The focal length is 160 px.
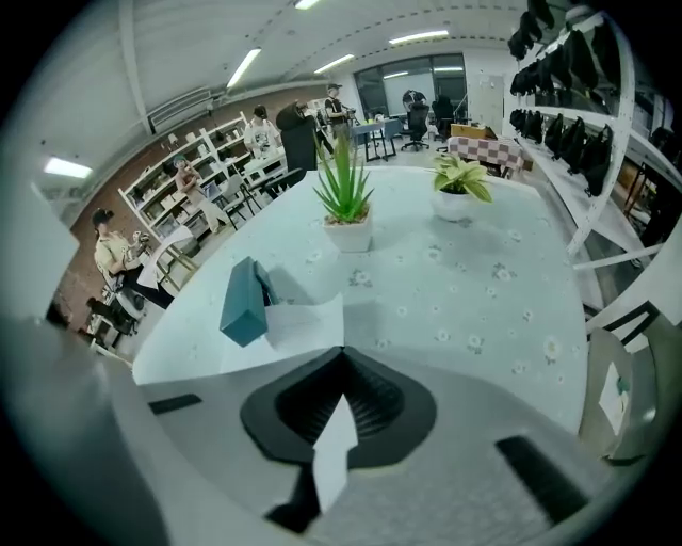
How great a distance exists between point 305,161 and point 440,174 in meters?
1.192

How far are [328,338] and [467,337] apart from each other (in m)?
0.122

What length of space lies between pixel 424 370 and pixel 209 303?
30.9 cm

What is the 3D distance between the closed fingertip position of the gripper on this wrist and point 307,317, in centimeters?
5.9

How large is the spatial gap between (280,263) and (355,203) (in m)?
0.141

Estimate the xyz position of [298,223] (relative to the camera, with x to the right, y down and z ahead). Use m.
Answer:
(-0.084, -0.084, 0.297)

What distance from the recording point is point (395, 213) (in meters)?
0.236

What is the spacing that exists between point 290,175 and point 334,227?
2.938ft

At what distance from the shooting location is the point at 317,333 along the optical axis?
5.81 inches

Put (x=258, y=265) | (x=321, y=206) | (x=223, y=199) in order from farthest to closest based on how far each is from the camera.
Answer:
(x=223, y=199), (x=321, y=206), (x=258, y=265)

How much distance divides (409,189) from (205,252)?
3317 millimetres

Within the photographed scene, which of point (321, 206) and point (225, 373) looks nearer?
point (225, 373)

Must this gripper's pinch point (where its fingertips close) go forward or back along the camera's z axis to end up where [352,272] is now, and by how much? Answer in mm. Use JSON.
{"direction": "forward", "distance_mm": 77}

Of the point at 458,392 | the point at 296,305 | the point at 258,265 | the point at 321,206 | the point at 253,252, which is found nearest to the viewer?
the point at 458,392

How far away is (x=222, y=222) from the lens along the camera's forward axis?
2.920 meters

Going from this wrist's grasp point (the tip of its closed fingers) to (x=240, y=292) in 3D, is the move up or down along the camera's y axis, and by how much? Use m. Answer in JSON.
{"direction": "up", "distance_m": 0.030}

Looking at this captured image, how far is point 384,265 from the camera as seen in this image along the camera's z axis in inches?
7.03

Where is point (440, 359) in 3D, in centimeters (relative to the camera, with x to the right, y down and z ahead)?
(7.6, 7.2, 10.3)

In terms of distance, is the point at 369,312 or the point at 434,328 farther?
the point at 369,312

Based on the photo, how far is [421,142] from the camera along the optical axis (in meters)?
3.065

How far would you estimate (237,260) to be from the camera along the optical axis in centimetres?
27.7

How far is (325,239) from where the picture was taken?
239 mm

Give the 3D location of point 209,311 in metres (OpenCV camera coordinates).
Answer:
(-0.212, 0.071, 0.207)

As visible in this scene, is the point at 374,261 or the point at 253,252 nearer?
the point at 374,261

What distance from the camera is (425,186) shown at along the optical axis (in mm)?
274

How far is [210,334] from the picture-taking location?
0.580 ft

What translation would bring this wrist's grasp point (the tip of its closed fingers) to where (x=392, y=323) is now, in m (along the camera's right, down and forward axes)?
(0.051, -0.003, 0.027)
